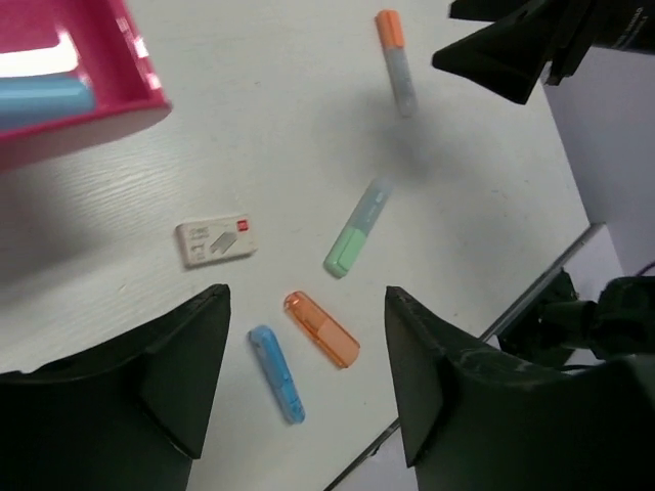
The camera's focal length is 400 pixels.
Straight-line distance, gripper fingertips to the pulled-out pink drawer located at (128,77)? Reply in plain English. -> The gap between the jaw tips and the pulled-out pink drawer located at (128,77) is about 0.106 m.
